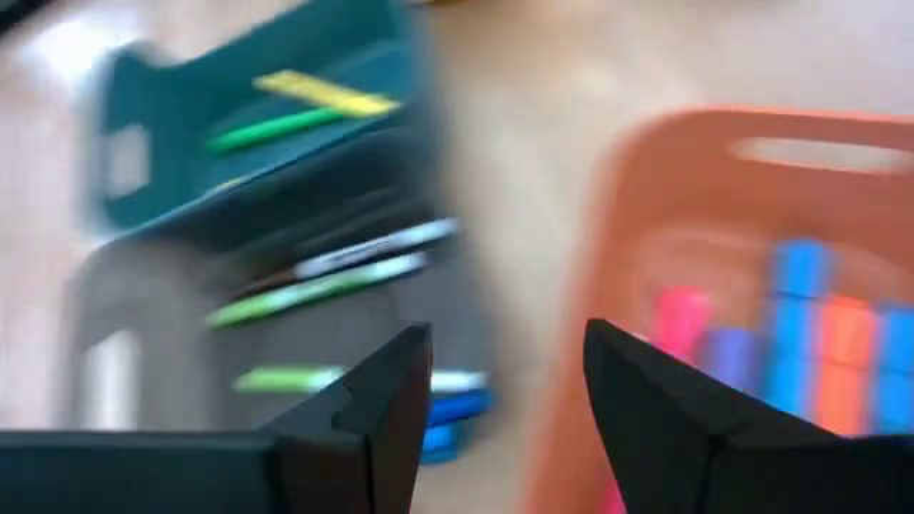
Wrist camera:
(1) Fingertips: closer than 9.4 cm to the orange marker @ (846, 341)?
Solution: no
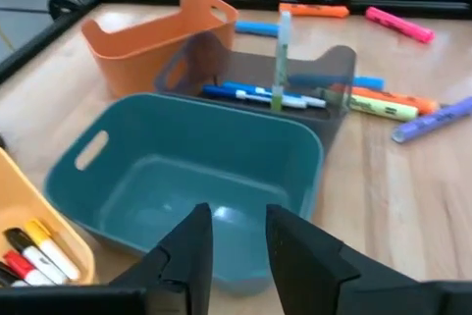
(2) Fingertips: closer than 62 cm to the purple marker @ (431, 122)?
Solution: yes
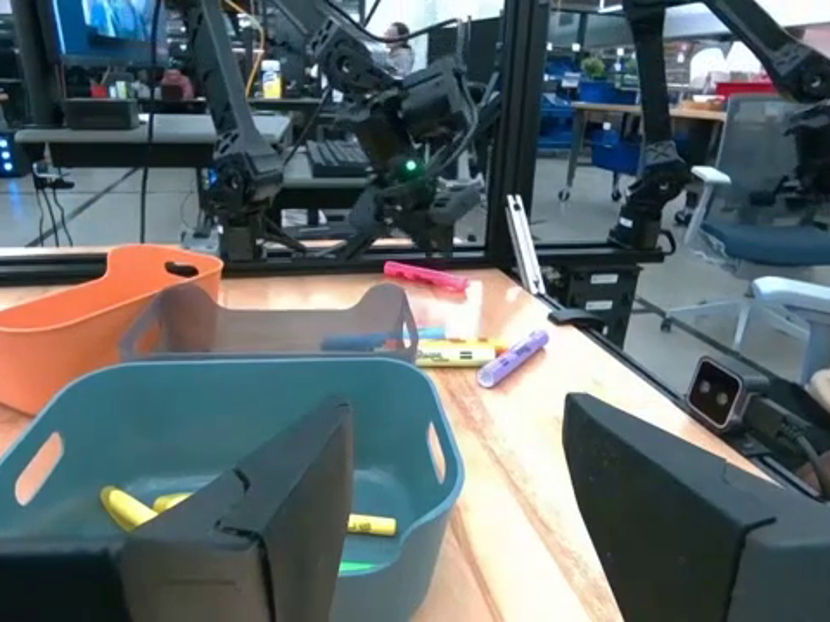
(3) Fingertips: closer than 70 cm to the teal bin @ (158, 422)?
Solution: yes
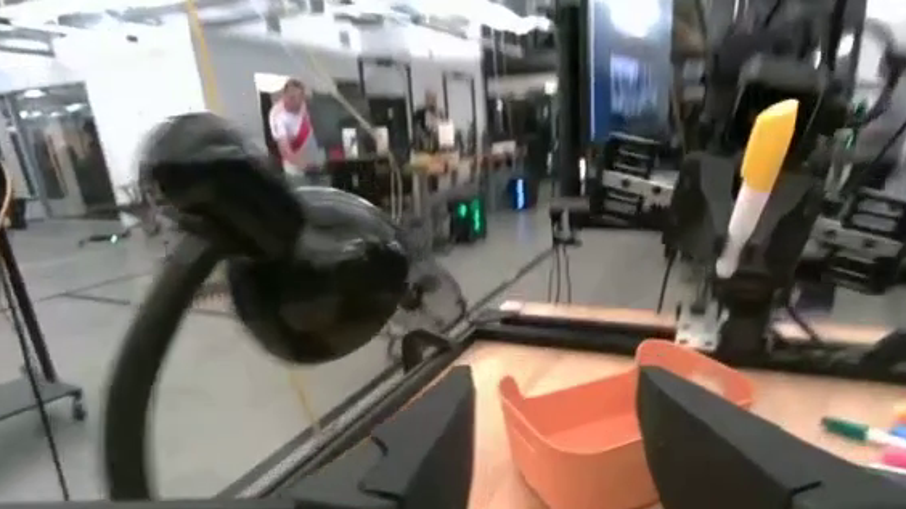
(4) Fingertips: closer than 17 cm to the orange bin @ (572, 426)?
Solution: no
